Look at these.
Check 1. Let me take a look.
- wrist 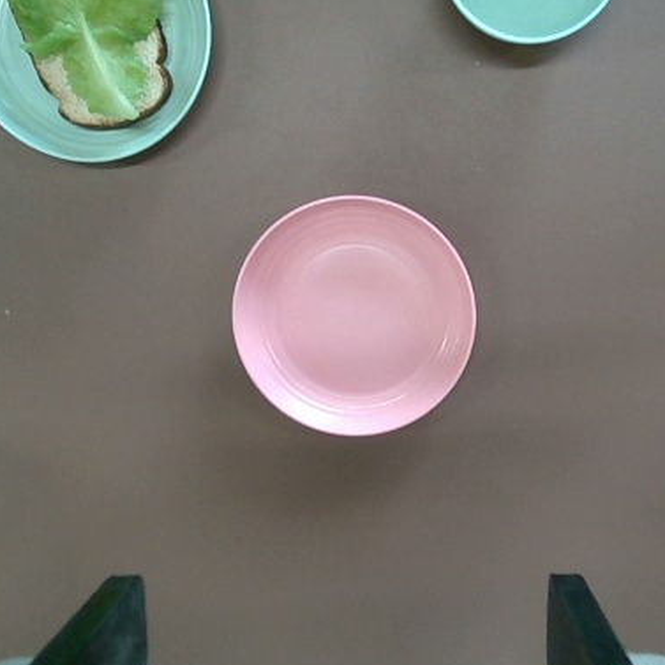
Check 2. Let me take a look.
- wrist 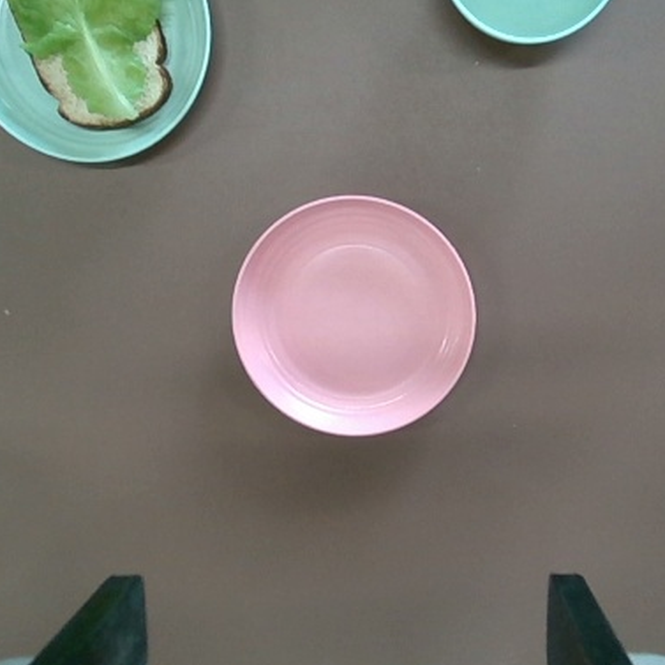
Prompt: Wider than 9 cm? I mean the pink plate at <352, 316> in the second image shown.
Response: Yes

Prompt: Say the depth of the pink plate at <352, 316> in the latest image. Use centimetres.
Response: 57.8

